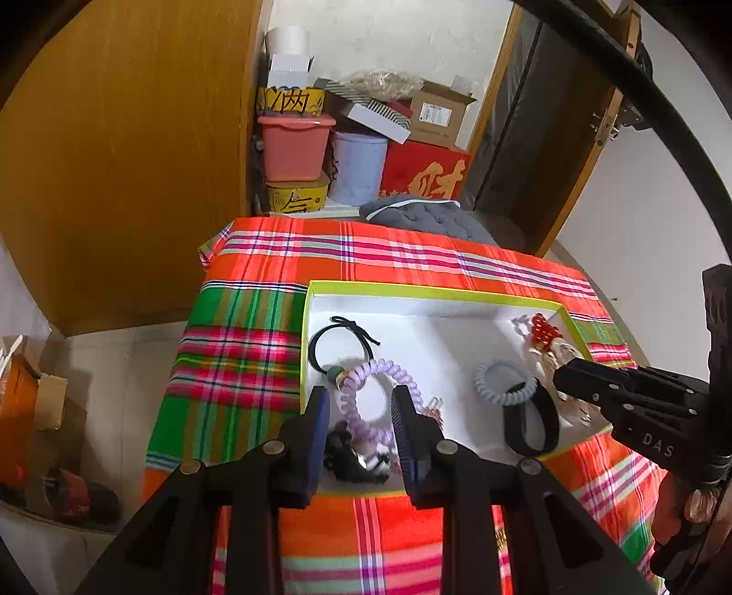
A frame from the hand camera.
In camera coordinates, the surface at (x=459, y=186) has a depth of 109.9 cm.
The camera depth at the surface at (x=289, y=484) is 6.6 cm.
From the viewpoint of this photo, the surface at (x=486, y=204) is 172.5 cm away.
The surface at (x=313, y=354) is at a depth of 20.2 cm.
The surface at (x=354, y=219) has a depth from the camera of 91.1 cm.
